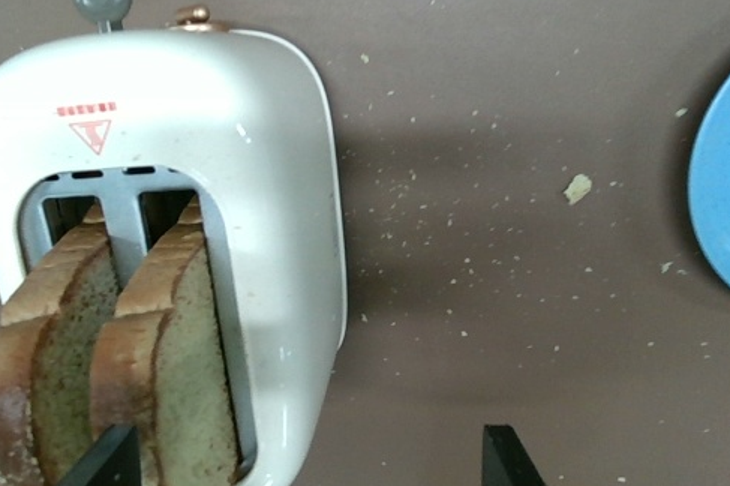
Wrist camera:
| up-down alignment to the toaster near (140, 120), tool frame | 9.4 centimetres up |
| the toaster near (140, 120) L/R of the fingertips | left |
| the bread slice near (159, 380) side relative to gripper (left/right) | left |
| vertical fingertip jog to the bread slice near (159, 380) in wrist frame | 1.0 centimetres up |
